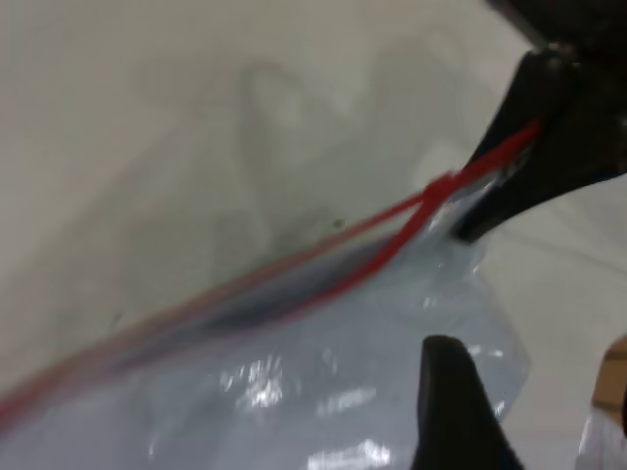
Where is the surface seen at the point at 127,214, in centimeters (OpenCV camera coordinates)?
(-9.6, -1.4, 30.1)

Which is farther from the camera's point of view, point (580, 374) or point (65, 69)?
point (580, 374)

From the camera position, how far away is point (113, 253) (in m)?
0.29

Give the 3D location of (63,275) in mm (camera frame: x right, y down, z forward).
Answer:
(-119, 16, 280)

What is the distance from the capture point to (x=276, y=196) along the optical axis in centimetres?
34.6

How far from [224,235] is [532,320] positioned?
227mm

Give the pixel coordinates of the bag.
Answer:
[324, 371]

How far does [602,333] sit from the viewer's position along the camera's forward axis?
1.478 ft

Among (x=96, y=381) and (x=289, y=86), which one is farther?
(x=289, y=86)

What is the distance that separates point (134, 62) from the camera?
0.32 meters

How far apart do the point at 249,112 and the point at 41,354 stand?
0.17 metres

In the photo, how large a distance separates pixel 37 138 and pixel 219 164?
0.298ft

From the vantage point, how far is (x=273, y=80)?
1.189 ft

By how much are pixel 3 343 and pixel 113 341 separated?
45 millimetres

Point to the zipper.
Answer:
(415, 221)

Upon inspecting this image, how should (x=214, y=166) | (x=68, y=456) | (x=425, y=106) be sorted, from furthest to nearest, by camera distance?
(x=425, y=106)
(x=214, y=166)
(x=68, y=456)

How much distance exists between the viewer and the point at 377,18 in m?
0.42

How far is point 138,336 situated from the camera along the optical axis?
0.29 meters

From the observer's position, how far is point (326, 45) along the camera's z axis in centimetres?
38.9
